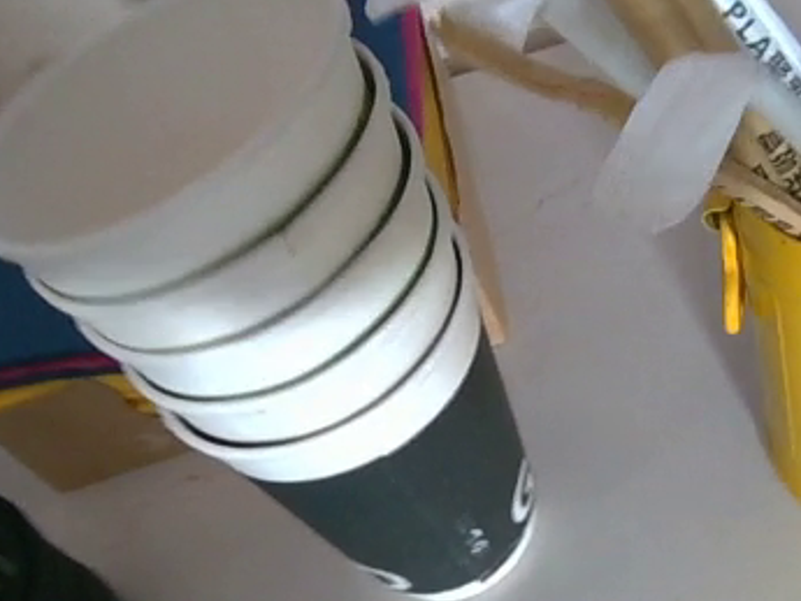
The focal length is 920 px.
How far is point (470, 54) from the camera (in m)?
0.138
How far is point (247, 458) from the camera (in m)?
0.214
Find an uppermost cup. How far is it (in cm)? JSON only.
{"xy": [147, 158], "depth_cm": 18.9}
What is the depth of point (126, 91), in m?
0.199
